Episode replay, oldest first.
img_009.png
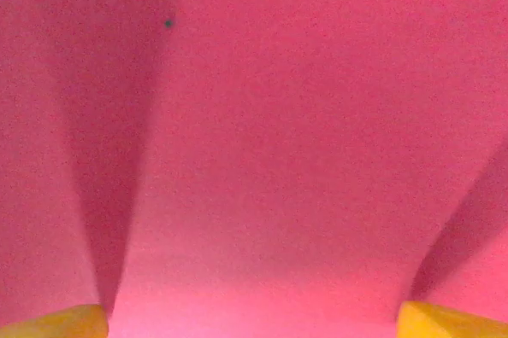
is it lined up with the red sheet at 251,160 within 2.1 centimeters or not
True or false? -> False
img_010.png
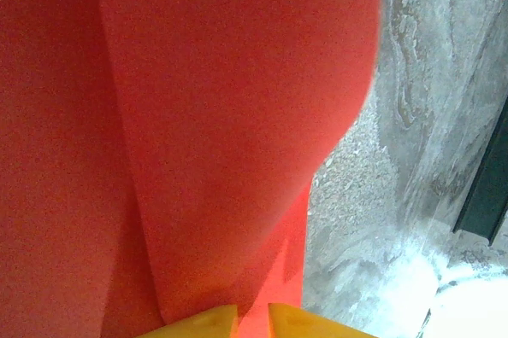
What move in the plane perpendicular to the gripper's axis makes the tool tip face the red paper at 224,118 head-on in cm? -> 0.5 centimeters left and 5.7 centimeters up
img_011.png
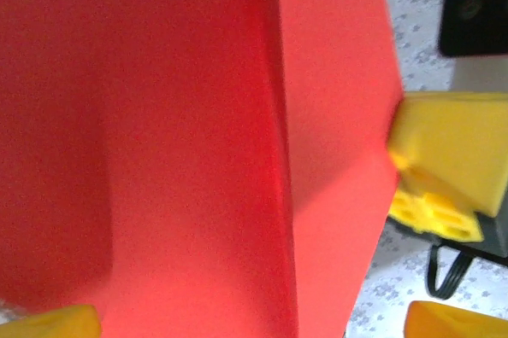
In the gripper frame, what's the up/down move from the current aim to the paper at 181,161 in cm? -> 4.1 centimeters up
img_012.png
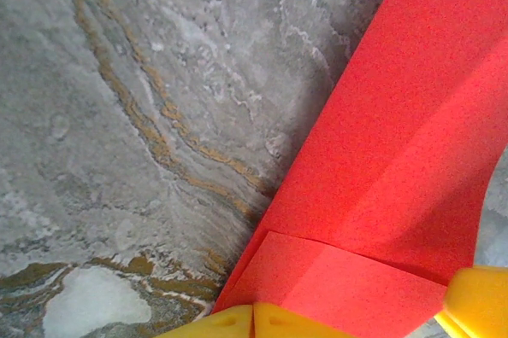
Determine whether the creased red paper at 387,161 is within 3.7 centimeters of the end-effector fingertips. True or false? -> False
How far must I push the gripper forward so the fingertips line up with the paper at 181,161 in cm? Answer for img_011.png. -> 1.7 centimeters
